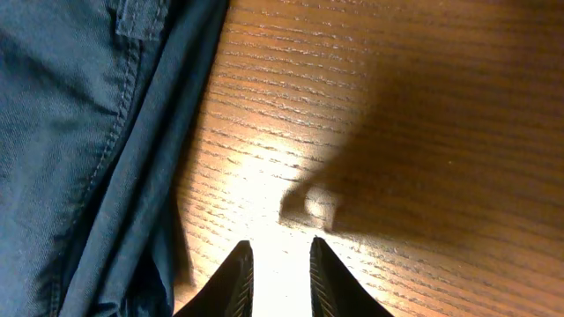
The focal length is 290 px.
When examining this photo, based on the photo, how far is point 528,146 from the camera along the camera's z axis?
0.081 meters

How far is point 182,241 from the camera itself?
0.128 meters

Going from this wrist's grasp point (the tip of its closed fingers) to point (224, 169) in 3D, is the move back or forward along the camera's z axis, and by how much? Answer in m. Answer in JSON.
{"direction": "forward", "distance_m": 0.019}

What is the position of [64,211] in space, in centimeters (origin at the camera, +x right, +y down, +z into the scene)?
(-10.0, 2.5, 13.2)

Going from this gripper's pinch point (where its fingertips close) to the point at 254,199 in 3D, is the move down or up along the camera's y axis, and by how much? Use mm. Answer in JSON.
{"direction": "up", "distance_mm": 18}

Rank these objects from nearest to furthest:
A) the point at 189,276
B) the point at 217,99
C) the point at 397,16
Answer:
the point at 397,16 < the point at 217,99 < the point at 189,276

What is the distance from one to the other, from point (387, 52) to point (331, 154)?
3.7cm

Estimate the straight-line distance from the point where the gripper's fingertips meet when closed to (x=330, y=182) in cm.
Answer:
3.2

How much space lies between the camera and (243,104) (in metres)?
0.105

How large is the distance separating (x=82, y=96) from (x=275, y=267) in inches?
4.24

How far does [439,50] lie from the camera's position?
83 mm

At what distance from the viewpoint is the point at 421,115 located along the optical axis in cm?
8.8

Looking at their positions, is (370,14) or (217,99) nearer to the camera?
(370,14)

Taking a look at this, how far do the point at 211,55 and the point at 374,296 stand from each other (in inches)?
4.22

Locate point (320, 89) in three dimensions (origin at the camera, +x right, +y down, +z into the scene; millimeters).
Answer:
(14, -23, 96)

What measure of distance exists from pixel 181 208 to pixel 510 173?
4.71 inches

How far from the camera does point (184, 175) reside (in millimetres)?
120

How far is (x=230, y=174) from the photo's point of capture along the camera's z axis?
11.3 centimetres

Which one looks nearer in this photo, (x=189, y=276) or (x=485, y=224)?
(x=485, y=224)

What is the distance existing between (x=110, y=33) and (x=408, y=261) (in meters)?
0.140

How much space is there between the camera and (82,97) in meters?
0.120

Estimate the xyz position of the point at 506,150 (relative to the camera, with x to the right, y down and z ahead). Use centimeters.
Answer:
(6.6, -0.2, 8.3)

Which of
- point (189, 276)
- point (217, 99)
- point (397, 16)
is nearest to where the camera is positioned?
point (397, 16)

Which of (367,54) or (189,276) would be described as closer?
(367,54)

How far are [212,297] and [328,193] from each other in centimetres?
5.5

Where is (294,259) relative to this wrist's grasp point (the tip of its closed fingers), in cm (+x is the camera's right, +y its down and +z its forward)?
(0.6, 0.5, 1.7)

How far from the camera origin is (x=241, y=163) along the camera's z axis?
0.111 meters
